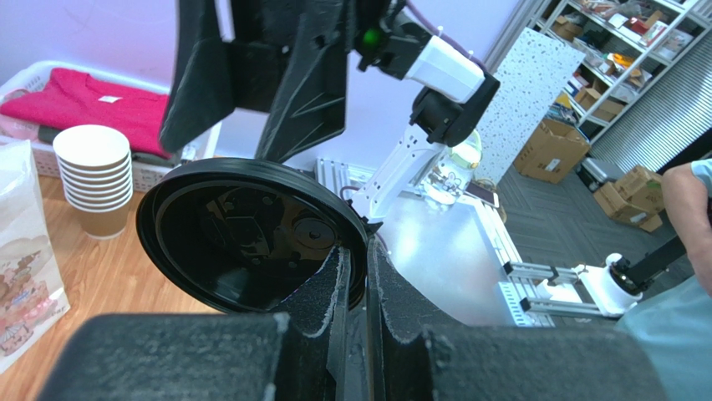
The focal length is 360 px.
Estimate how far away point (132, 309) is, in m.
0.560
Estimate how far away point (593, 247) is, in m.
2.914
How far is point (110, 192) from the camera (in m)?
0.539
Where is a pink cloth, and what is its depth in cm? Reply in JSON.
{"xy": [80, 100], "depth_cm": 65.0}
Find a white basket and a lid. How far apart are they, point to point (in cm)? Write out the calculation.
White basket: at (30, 79), depth ≈ 66.7 cm
Lid: at (243, 225), depth ≈ 15.9 cm
Gap across the image ≈ 61.5 cm
Depth gap = 66.7 − 15.9 = 50.8 cm
Total distance = √(gap across the image² + depth gap²) = √(61.5² + 50.8²) = 79.8 cm
